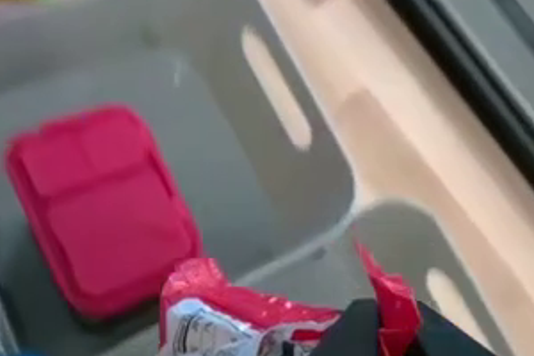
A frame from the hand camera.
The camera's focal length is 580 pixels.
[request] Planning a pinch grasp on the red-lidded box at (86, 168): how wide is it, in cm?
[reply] 4.7
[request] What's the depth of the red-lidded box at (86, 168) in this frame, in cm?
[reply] 19.1
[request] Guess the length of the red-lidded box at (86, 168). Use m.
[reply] 0.067
